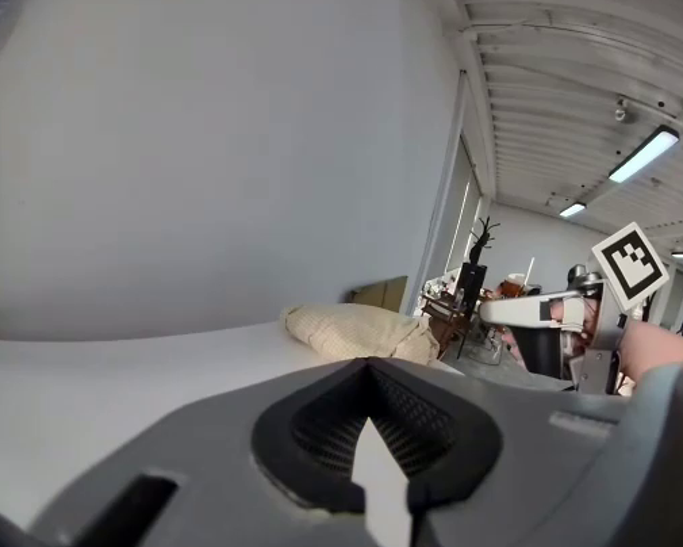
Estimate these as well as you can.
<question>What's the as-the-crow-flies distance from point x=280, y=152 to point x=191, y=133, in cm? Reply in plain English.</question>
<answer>roughly 20.5 cm</answer>
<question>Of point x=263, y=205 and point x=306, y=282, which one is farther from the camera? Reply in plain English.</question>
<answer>Point x=306, y=282, by depth.</answer>
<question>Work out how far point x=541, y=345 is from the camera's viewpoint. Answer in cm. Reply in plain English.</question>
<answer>Depth: 15.1 cm.</answer>
